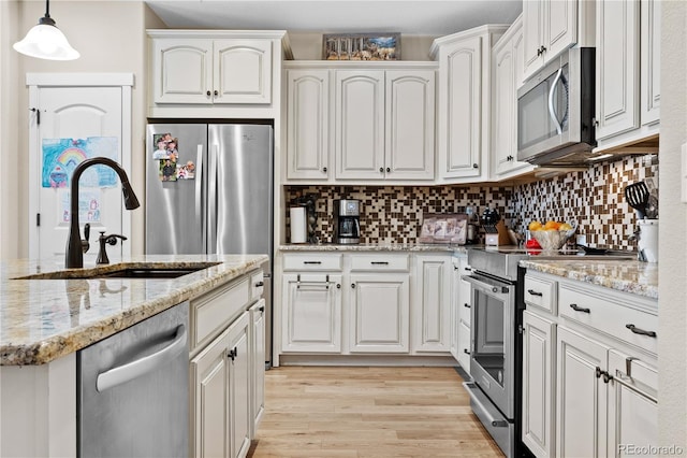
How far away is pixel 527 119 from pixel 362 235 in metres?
1.87

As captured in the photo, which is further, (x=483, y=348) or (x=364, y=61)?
(x=364, y=61)

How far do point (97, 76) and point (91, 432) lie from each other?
3385mm

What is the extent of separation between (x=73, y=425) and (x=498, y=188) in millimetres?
3919

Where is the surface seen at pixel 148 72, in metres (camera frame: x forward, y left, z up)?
(3.59, 1.46, 1.17)

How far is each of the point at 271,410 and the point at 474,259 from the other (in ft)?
4.77

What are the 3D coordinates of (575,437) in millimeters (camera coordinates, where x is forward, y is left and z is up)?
(1625, -791, -707)

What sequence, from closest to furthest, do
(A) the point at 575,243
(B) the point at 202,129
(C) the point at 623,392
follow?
(C) the point at 623,392
(A) the point at 575,243
(B) the point at 202,129

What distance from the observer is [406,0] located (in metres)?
3.52

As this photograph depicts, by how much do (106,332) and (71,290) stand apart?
401 millimetres

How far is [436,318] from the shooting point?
3.62 meters

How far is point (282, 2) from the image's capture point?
3.56 m

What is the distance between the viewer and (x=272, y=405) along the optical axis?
9.18 feet

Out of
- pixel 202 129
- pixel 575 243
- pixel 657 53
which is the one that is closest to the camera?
pixel 657 53

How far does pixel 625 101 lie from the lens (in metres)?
1.84

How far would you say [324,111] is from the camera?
382cm

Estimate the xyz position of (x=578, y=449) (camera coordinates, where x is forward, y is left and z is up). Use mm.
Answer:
(1608, -791, -744)

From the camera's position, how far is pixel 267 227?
3484 millimetres

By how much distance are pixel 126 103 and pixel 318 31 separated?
1707mm

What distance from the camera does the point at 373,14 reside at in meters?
3.72

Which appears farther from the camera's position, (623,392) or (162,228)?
(162,228)

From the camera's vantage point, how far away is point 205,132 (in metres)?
3.47
